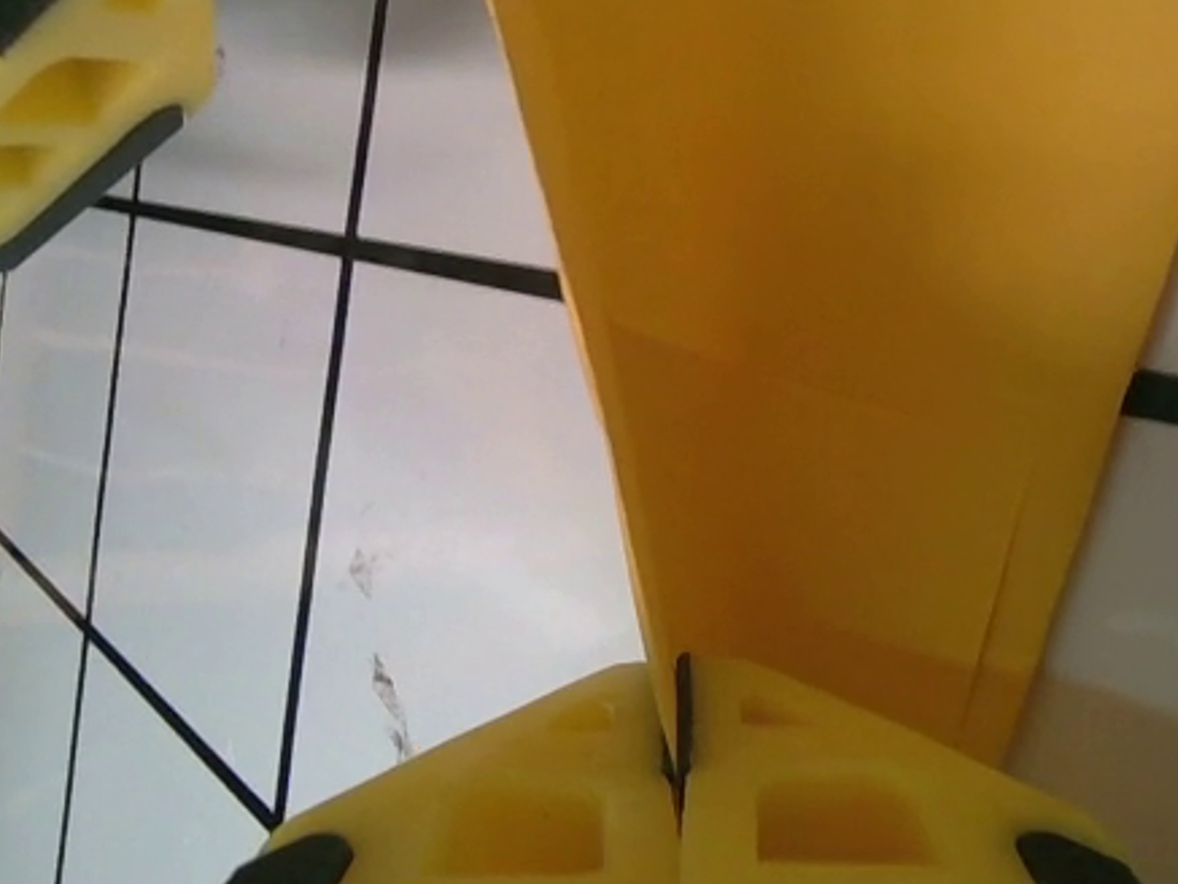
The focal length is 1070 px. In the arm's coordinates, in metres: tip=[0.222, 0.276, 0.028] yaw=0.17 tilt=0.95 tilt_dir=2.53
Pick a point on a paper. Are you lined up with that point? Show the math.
Paper: at (874, 130)
Where the gripper would land if it went straight down: (785, 697)
Offset right in the picture ≈ 0.014 m
Offset up in the picture ≈ 0.053 m
Picture right, in the arm's axes = (cos(yaw), sin(yaw)) = (cos(0.17), sin(0.17)) = (0.986, 0.169)
Picture up, in the arm's axes = (-sin(yaw), cos(yaw)) = (-0.169, 0.986)
Move = offset right · picture right + offset up · picture up = 0.014 · (0.986, 0.169) + 0.053 · (-0.169, 0.986) = (0.005, 0.055) m
New position = tip + move = (0.222, 0.276) + (0.005, 0.055) = (0.227, 0.331) m
Length of the move = √(0.005² + 0.055²) = 0.055 m
Lined up (within 0.02 m)? 0.055 ≥ 0.02, so no
